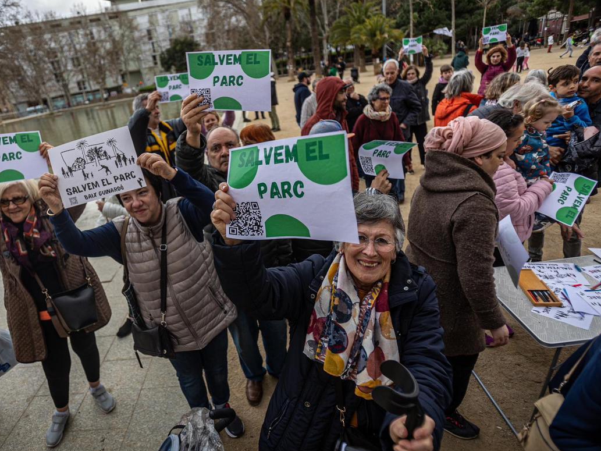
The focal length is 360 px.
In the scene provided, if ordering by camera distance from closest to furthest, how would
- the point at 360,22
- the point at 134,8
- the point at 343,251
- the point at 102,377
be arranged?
the point at 343,251
the point at 102,377
the point at 360,22
the point at 134,8

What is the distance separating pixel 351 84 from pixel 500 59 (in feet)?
8.06

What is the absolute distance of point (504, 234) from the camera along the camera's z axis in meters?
2.15

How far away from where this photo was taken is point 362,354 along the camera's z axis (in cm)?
149

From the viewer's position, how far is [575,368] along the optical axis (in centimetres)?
131

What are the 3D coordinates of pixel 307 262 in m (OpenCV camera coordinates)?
(0.03, 0.18, 1.80)

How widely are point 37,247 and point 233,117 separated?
14.5 feet

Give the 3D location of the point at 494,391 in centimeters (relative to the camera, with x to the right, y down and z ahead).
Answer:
(143, 123, 272)

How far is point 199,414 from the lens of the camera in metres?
1.77

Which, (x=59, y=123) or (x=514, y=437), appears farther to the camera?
(x=59, y=123)

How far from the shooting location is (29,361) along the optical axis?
2.52 meters

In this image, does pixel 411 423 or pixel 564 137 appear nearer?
pixel 411 423

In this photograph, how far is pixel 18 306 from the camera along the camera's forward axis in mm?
2442

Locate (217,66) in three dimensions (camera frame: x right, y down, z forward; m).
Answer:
(-0.51, -0.97, 2.20)

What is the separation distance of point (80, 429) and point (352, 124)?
5650 mm

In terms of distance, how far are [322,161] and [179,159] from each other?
4.53 ft

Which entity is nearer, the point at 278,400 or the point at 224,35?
the point at 278,400

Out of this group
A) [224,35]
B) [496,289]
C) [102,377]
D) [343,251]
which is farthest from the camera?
[224,35]

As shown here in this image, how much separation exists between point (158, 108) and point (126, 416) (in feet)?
9.77

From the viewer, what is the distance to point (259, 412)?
278cm

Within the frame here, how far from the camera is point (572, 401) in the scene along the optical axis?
45.6 inches

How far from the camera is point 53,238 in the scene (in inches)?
96.2

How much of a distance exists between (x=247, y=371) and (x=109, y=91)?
7623 cm
